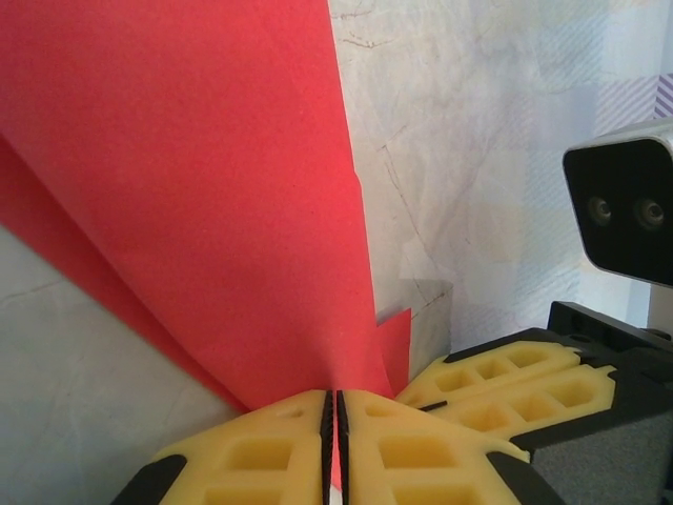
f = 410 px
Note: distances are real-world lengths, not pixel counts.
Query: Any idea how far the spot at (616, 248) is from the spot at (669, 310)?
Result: Around 3.0 cm
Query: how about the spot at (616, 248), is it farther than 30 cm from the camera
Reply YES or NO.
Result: NO
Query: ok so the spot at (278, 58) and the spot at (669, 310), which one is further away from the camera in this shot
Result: The spot at (669, 310)
